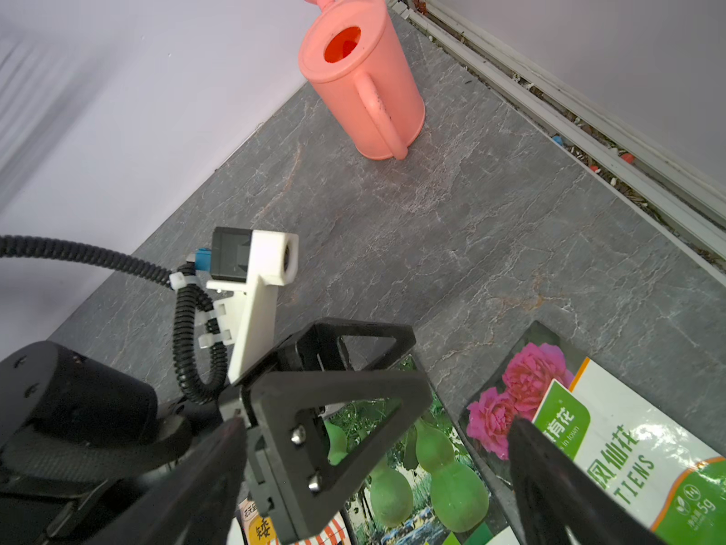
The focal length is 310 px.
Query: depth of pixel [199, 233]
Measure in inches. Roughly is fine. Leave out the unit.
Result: 20
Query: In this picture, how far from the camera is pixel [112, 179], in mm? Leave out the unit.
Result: 491
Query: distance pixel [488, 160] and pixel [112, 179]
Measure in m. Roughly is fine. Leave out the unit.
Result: 0.55
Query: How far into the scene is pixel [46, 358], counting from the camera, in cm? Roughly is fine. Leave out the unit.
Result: 13
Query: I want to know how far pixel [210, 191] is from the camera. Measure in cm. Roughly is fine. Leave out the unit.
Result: 52
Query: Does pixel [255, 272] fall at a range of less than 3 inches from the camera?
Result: No
